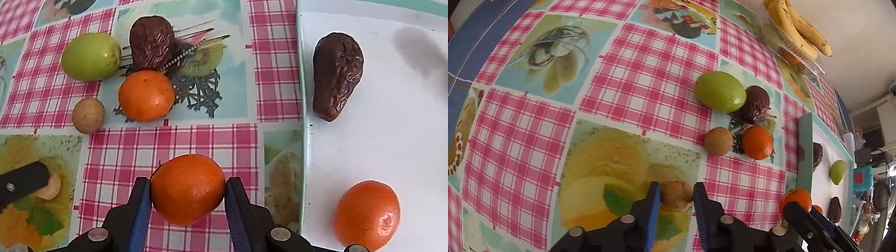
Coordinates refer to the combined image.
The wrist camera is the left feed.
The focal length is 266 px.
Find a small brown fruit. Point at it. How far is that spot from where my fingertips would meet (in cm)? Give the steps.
Where the fingertips would meet: at (187, 189), depth ≈ 12.9 cm
Small brown fruit: at (88, 115), depth ≈ 17.6 cm
Ahead = object depth - fingertip depth = 17.6 - 12.9 = 4.7 cm
Right of the fingertips ≈ -6.8 cm
Down from the fingertips ≈ -3.8 cm
Straight-line distance = √(ahead² + right² + down²) = √(4.7² + (-6.8)² + (-3.8)²) = 9.1 cm
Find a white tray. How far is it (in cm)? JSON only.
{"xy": [403, 166], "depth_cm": 12.5}
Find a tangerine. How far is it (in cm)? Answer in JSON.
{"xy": [367, 215], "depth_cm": 9.9}
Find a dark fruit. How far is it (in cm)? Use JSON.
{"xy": [152, 42], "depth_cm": 18.2}
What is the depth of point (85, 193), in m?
0.18
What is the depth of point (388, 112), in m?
0.14
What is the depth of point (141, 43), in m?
0.18
